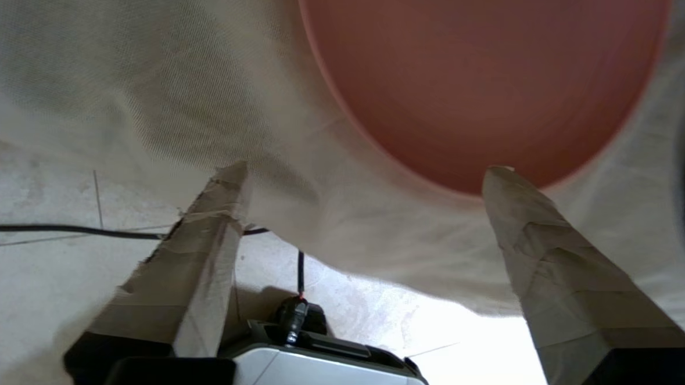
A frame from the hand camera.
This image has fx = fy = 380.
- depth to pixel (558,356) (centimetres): 8.6
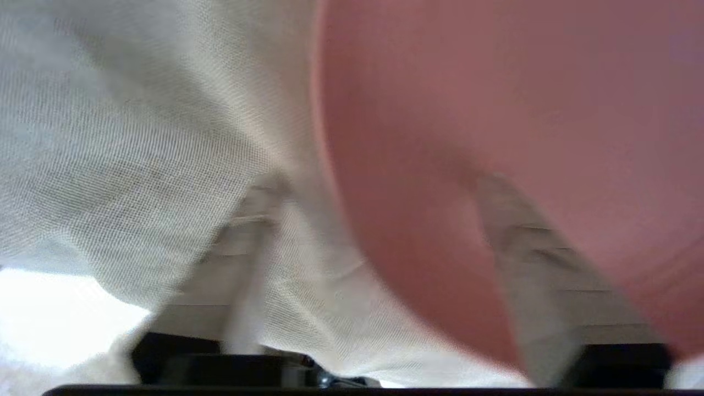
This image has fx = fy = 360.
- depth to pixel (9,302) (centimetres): 51.0
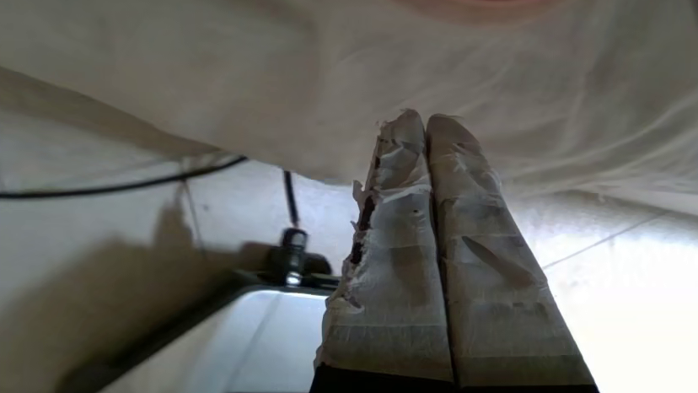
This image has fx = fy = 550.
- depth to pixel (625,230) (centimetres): 95.9
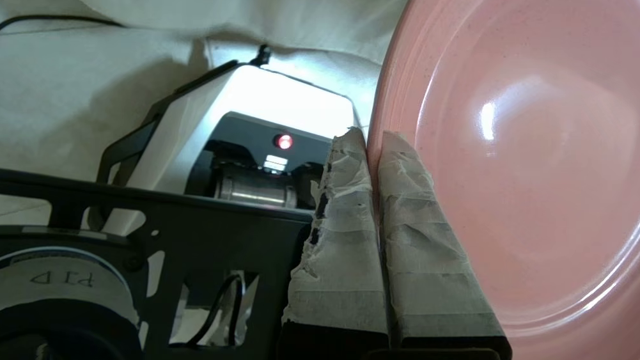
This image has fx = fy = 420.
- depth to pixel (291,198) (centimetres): 87.1
